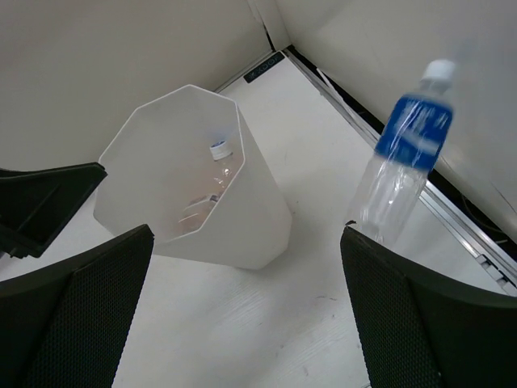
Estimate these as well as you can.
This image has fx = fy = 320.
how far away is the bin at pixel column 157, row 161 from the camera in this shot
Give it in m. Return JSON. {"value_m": 0.483}
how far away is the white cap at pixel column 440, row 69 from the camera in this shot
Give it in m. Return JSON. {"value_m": 0.390}
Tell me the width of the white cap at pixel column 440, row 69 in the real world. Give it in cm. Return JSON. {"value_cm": 2.5}
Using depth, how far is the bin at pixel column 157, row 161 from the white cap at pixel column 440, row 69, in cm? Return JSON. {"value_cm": 40.7}
